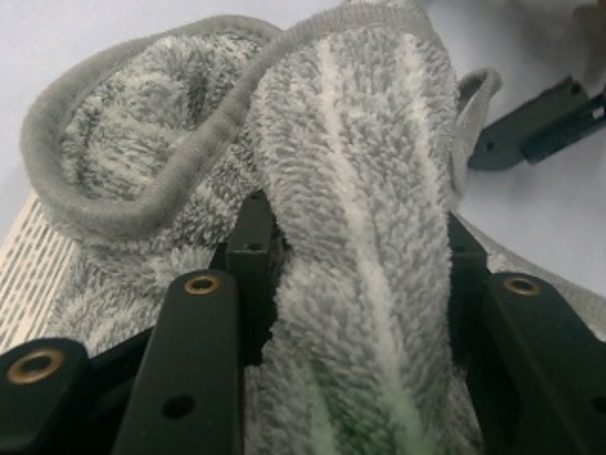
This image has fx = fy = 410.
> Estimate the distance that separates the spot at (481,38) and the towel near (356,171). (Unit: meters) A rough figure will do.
0.14
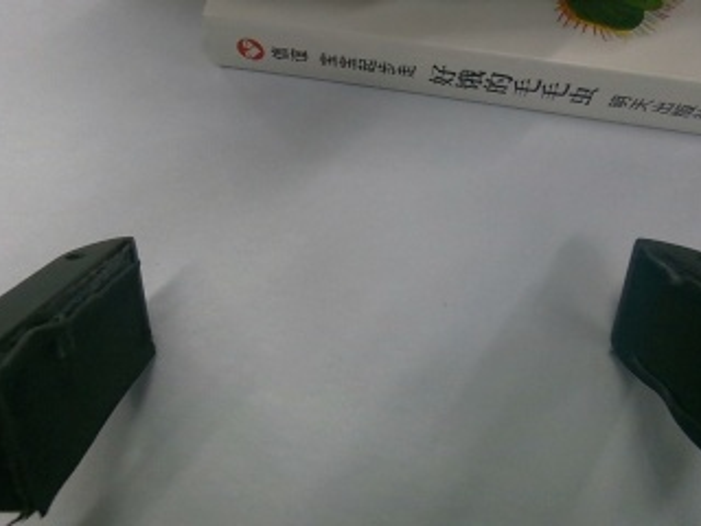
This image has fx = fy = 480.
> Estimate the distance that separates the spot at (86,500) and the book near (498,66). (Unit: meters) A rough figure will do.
0.13
